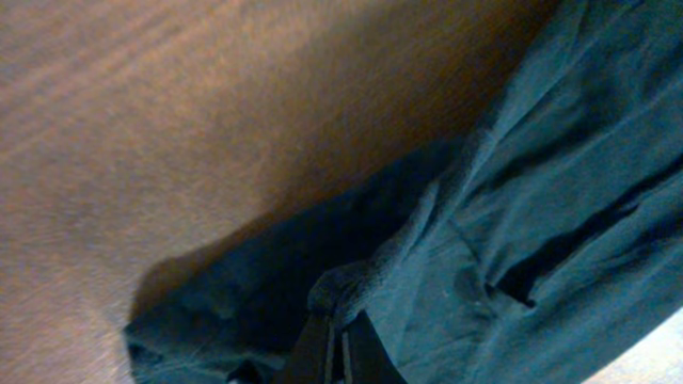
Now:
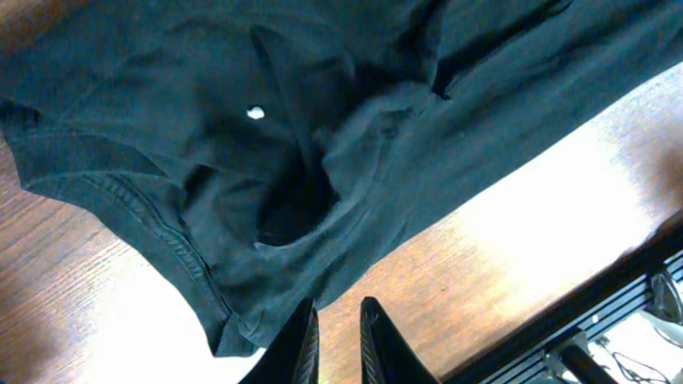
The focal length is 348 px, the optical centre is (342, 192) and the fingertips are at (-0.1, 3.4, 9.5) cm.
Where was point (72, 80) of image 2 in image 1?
[197, 327]
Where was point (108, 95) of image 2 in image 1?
[227, 337]
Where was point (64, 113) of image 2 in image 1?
[189, 357]
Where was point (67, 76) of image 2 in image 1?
[192, 323]
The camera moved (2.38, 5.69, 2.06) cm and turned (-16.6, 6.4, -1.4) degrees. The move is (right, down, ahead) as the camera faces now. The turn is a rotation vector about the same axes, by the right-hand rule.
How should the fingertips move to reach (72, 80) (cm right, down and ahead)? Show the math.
In image 1: (197, 327)
Lens distortion: small
Without the rotation = (197, 327) rotated by (16.6, -6.4, 1.4) degrees = (158, 220)
Parallax in y = 220 - 80 = 140 px
Pixels from centre = 220 - 192 = 28 px
Depth = (focal length · move down - pixels from centre · move ahead) / parallax = (348 · 5.69 - 28 · 2.06) / 140 = (1980.12 - 57.68) / 140 = 1922.44 / 140 = 13.7 cm
Right of the camera ≈ -10.8 cm
Down from the camera ≈ -4.5 cm
Offset = (right, down, depth) - fingertips = (-10.8, -4.5, 13.7) - (-0.1, 3.4, 9.5) = (-10.7, -7.9, 4.2) cm
Between the fingers? no
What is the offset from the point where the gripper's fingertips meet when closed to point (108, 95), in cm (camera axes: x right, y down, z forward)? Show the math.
In image 1: (227, 337)
Lens distortion: small
Without the rotation = (227, 337) rotated by (16.6, -6.4, 1.4) degrees = (190, 229)
Parallax in y = 229 - 95 = 134 px
Pixels from centre = 229 - 192 = 37 px
Depth = (focal length · move down - pixels from centre · move ahead) / parallax = (348 · 5.69 - 37 · 2.06) / 134 = (1980.12 - 76.22) / 134 = 1903.9 / 134 = 14.2 cm
Right of the camera ≈ -9.7 cm
Down from the camera ≈ -4.0 cm
Offset = (right, down, depth) - fingertips = (-9.7, -4.0, 14.2) - (-0.1, 3.4, 9.5) = (-9.6, -7.4, 4.7) cm
Between the fingers? no
